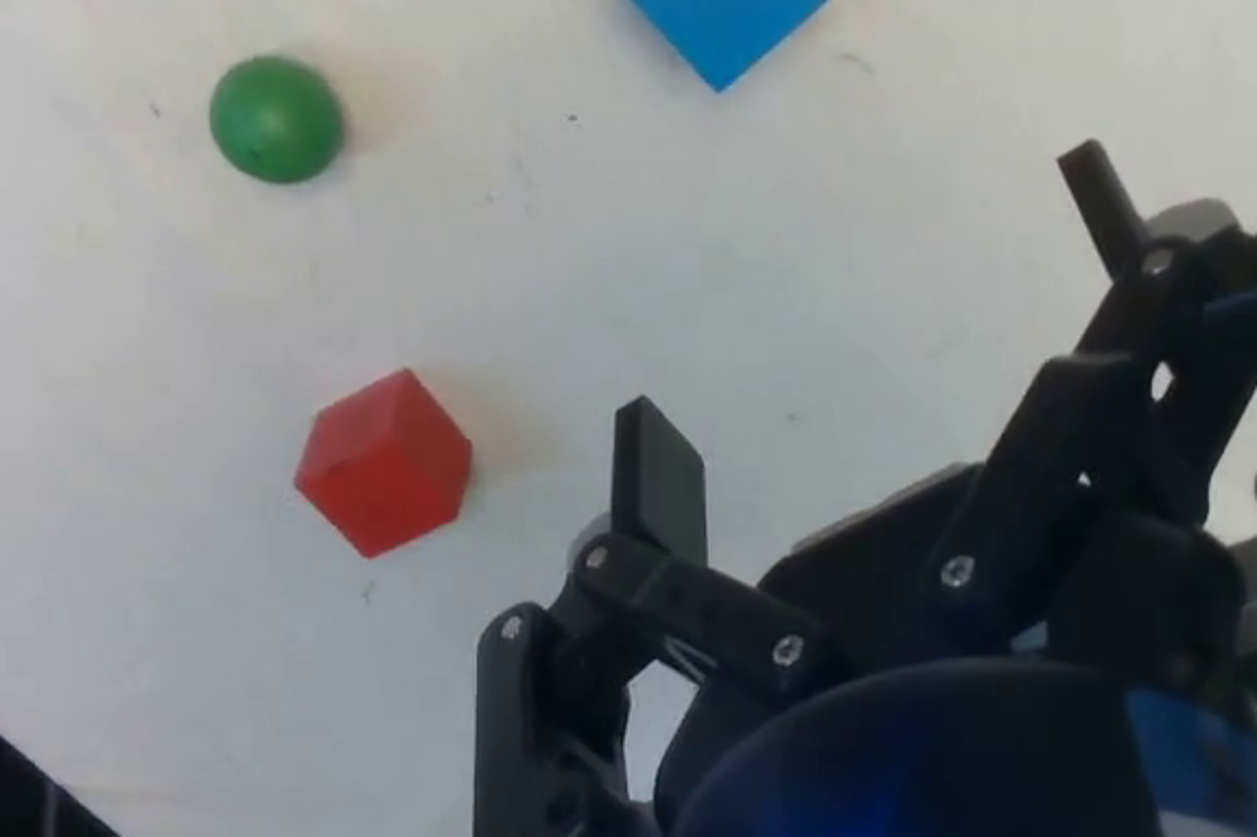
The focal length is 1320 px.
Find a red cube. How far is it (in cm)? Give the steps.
Location: (388, 462)
Endpoints: (326, 517), (448, 414)
Apparent size = √((448 - 326)² + (517 - 414)²) = 160 px
True size ≈ 6.8 cm
Depth = focal length · true size / apparent size = 1320 · 6.8 / 160 = 56.1 cm
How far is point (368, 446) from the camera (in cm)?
53.4
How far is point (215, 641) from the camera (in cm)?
67.0
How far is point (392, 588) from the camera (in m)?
0.651
